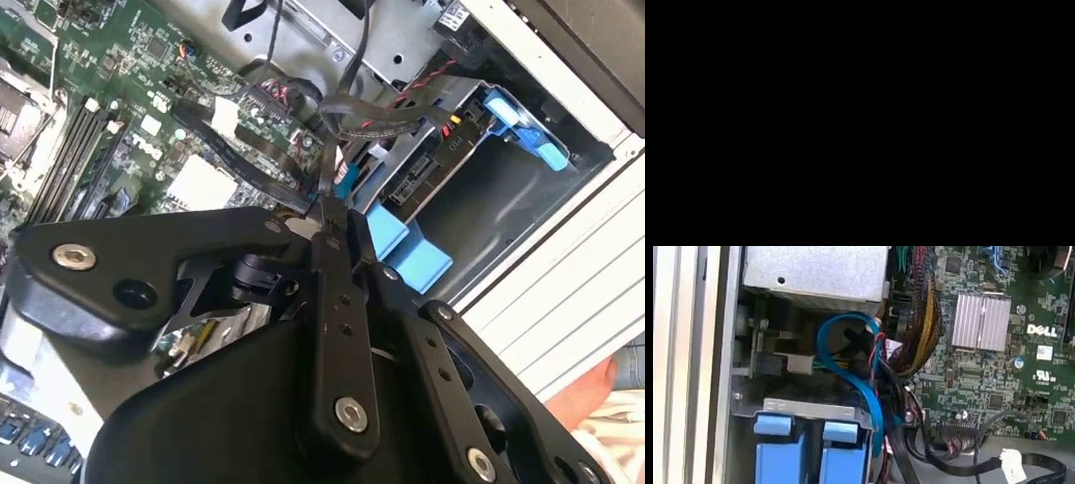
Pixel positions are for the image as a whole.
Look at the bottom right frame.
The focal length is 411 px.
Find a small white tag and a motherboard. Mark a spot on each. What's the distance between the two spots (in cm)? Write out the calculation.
Small white tag: pixel (1011, 464), depth ≈ 23.6 cm
Motherboard: pixel (1055, 349), depth ≈ 34.1 cm
Offset in the image plane ≈ 10.4 cm
Depth offset = 34.1 − 23.6 = 10.5 cm
Total distance = √(offset in the image plane² + depth offset²) = √(10.4² + 10.5²) = 14.8 cm
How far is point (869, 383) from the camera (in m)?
0.252
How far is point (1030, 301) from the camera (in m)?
0.334
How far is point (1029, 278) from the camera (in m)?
0.332
